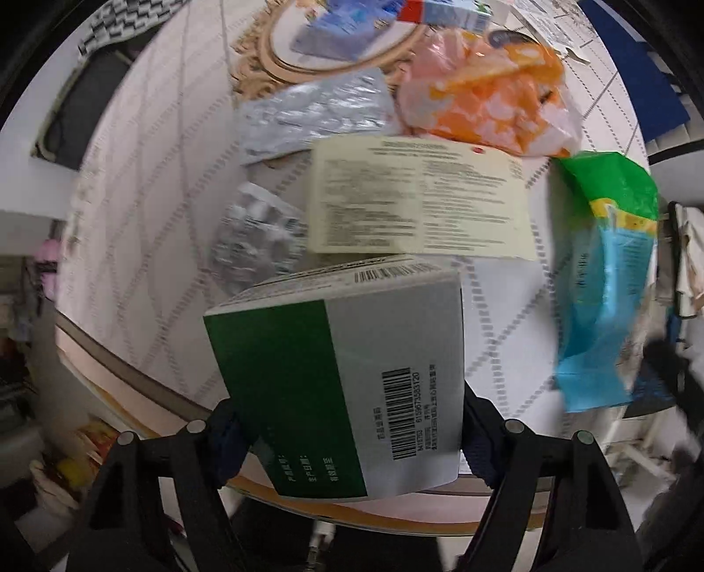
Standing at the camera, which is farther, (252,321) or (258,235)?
(258,235)

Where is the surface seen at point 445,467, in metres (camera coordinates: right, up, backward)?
(0.035, -0.065, -0.084)

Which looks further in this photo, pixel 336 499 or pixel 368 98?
pixel 368 98

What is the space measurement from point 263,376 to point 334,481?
0.049 meters

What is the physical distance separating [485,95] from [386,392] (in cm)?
18.2

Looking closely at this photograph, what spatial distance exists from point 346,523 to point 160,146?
0.328m

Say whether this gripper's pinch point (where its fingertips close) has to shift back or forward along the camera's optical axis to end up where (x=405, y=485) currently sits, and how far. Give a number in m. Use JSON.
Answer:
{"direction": "back", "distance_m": 0.046}

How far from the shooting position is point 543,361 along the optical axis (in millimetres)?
135

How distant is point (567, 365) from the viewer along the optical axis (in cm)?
13.1

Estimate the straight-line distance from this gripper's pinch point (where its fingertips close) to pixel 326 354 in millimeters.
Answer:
64

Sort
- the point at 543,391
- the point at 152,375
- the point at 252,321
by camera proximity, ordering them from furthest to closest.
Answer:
the point at 152,375, the point at 543,391, the point at 252,321

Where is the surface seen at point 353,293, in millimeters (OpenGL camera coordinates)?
(0, 1, -67)

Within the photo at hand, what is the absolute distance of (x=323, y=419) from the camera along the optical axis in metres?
0.075

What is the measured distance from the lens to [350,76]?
137mm

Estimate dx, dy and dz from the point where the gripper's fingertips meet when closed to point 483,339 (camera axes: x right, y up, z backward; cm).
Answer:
(7.3, 1.2, -0.8)

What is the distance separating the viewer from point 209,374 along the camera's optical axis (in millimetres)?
155

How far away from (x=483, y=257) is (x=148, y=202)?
23.8cm

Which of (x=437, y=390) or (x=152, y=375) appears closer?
(x=437, y=390)

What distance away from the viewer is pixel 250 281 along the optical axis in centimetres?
15.0

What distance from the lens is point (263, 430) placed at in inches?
3.05

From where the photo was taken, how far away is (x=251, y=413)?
7.6cm

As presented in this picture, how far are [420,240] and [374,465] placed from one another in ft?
0.361

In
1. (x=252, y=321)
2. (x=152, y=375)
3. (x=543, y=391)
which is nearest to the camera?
(x=252, y=321)

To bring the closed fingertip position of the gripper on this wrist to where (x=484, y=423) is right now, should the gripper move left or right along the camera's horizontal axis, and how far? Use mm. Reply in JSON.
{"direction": "right", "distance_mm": 43}

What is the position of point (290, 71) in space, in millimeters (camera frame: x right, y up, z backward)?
(-46, 166, -141)

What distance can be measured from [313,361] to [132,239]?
19.8 cm

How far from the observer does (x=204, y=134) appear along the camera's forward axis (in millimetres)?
149
